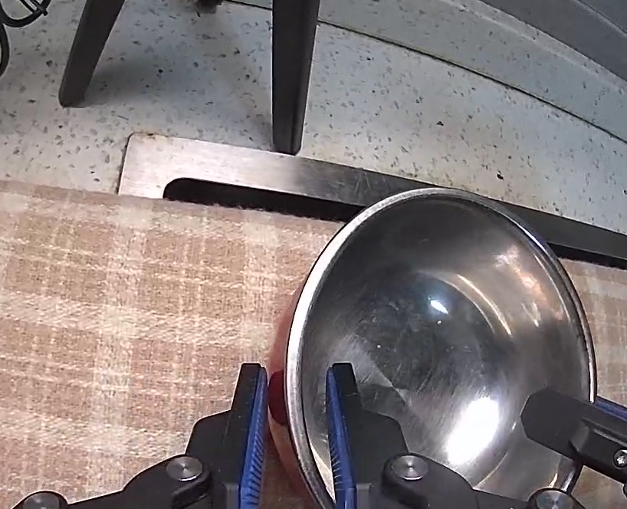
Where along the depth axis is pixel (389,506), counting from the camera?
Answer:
I'd say 7.3 cm.
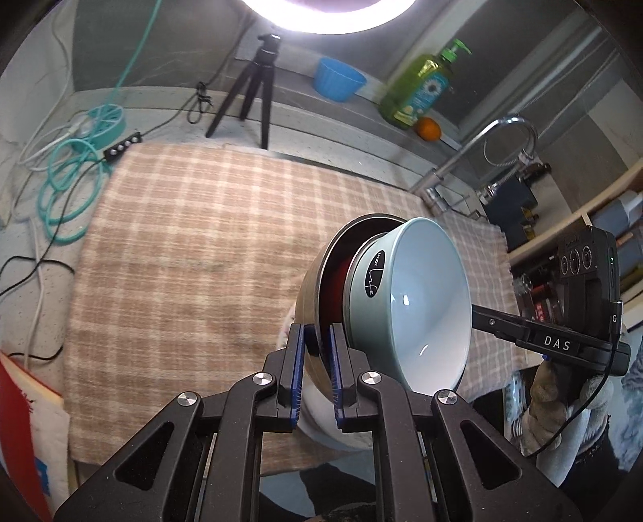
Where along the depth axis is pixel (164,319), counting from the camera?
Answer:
I'd say 20.7 cm.
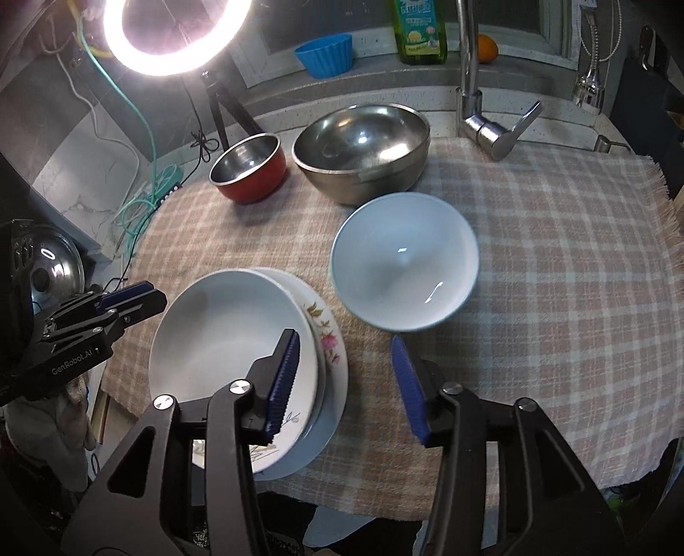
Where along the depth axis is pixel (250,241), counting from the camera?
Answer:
I'd say 30.7 cm.
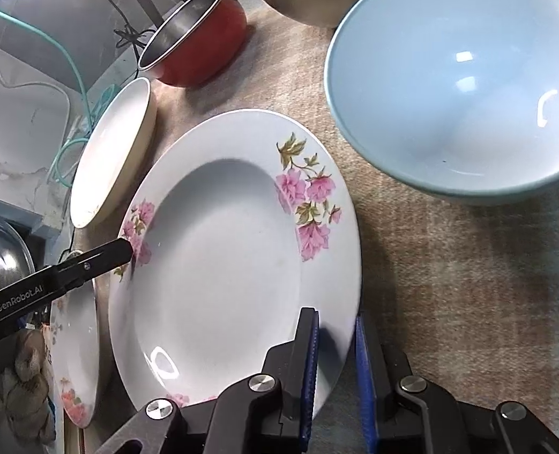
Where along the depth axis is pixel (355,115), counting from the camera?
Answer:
I'd say 11.0 cm.
